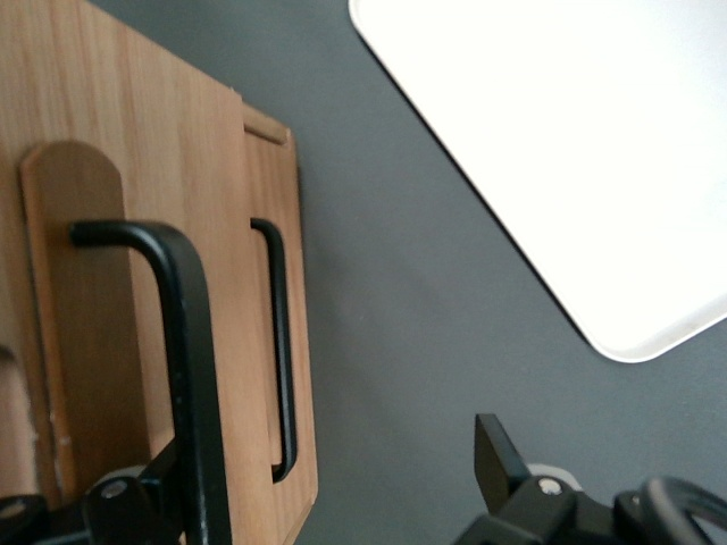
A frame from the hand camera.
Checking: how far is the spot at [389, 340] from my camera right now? The spot at [389, 340] sits 39.1 centimetres from the camera.
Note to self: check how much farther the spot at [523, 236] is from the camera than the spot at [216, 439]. Taking the spot at [216, 439] as the reference, the spot at [523, 236] is farther away by 23.3 centimetres.
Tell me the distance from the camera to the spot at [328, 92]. The camera is separated from the spot at [328, 92] by 37.4 centimetres.
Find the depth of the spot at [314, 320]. Along the camera's viewing axis, the spot at [314, 320] is 40.4 centimetres out.
